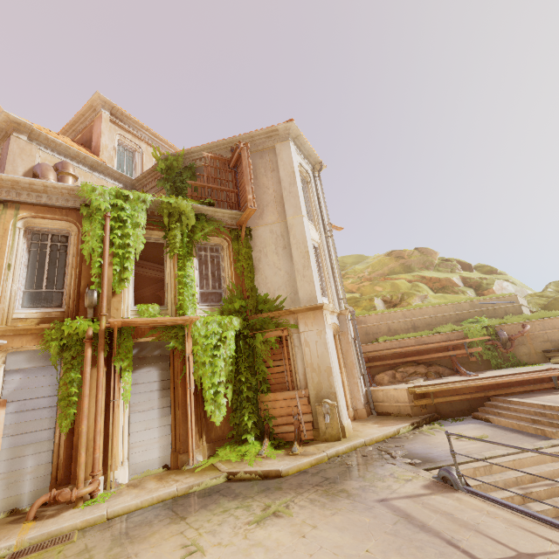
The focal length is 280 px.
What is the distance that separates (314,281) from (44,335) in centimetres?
869

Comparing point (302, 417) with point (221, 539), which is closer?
point (221, 539)

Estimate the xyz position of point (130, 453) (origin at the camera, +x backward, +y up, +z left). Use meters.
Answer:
(-8.23, -5.13, 4.39)

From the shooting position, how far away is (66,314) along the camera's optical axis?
848 cm

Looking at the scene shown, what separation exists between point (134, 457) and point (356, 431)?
7169 millimetres

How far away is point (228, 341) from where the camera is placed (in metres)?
10.2

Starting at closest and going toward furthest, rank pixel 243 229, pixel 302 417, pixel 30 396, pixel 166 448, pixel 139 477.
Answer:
pixel 30 396, pixel 139 477, pixel 166 448, pixel 302 417, pixel 243 229

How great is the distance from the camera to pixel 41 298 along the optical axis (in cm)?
856

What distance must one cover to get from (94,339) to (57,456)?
10.1 ft

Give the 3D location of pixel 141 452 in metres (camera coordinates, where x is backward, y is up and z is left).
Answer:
(-8.36, -5.16, 4.14)

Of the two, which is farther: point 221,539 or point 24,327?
point 24,327

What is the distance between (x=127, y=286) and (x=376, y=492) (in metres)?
9.12

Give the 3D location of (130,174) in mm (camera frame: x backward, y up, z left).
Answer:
(-15797, 5949, 8417)

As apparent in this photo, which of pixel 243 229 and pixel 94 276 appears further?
pixel 243 229

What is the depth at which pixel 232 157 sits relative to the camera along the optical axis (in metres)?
12.6

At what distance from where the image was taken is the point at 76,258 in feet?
29.4

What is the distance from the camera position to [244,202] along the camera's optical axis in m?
12.0

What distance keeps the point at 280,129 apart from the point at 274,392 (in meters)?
11.2

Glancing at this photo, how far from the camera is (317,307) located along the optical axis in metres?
10.4

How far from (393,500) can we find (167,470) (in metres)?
6.59

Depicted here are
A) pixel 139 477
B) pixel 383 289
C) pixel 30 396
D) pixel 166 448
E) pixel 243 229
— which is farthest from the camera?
pixel 383 289

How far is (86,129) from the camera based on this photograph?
15.3 metres

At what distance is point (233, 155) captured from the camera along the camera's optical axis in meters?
12.5
